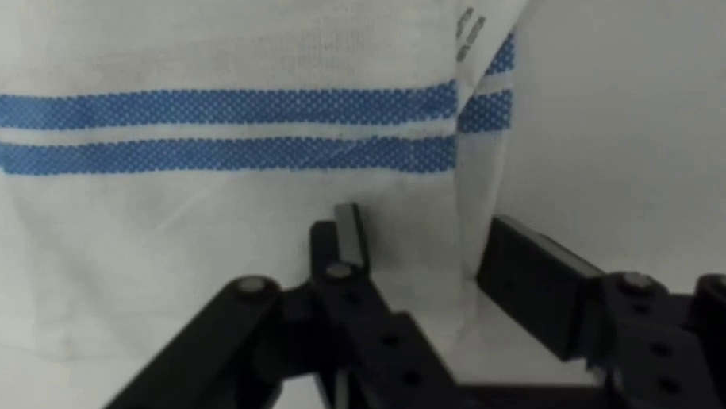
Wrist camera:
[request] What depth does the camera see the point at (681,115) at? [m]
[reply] 0.149 m
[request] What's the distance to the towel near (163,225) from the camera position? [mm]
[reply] 174 mm
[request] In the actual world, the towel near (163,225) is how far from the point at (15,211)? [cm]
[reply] 5.1 cm
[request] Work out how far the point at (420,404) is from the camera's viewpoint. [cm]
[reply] 8.5 cm
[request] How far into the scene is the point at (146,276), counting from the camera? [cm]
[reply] 18.0 cm
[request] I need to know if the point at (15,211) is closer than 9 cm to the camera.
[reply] no
